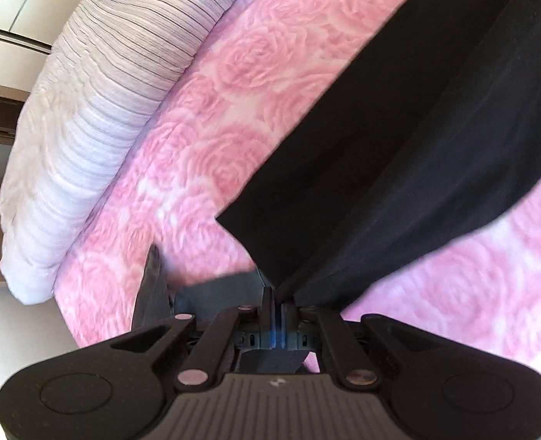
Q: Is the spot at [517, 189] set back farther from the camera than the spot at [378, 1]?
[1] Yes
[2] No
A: 2
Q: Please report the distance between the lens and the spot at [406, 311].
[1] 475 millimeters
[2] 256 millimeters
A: 2
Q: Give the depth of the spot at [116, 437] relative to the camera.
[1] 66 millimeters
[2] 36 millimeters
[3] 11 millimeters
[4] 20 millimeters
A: 2
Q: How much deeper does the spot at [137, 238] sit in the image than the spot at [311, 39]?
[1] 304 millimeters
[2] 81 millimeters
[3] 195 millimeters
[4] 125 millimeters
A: 4
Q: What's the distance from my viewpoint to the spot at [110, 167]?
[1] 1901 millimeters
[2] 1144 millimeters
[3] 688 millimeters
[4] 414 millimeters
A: 4
